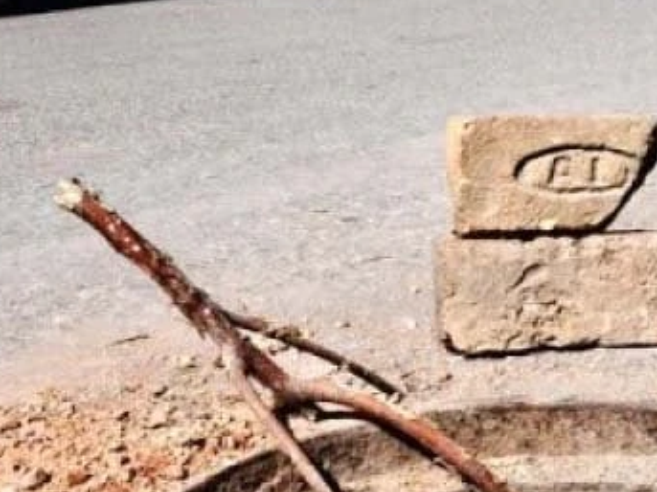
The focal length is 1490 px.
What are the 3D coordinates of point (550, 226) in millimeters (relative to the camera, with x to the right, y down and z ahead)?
(571, -50, 3803)

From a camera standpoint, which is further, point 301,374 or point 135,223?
point 135,223

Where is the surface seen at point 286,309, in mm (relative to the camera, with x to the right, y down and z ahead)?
(-119, 181, 4293)

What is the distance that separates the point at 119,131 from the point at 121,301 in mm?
2319

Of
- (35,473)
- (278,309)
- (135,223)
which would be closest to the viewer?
(35,473)

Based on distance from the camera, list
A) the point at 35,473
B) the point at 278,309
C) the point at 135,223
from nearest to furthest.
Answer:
the point at 35,473, the point at 278,309, the point at 135,223

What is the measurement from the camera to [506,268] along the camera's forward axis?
151 inches

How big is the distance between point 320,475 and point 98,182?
12.4 feet

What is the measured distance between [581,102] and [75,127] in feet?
7.49

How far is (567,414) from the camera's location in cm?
363

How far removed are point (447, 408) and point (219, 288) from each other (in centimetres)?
109

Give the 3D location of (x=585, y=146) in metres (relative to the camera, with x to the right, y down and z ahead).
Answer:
(0.65, -0.25, 3.76)

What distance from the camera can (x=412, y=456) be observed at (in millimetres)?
3675

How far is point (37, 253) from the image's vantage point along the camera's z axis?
16.2 feet

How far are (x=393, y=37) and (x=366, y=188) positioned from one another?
3.72 metres

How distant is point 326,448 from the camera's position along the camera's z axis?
3.58m

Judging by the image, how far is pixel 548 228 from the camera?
3810mm

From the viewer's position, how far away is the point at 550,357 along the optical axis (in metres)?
3.92

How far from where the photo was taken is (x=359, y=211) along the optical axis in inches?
206

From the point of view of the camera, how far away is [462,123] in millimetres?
3714

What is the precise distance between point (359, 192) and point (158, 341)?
1561 mm

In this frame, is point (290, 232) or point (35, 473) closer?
point (35, 473)

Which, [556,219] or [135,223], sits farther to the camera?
[135,223]
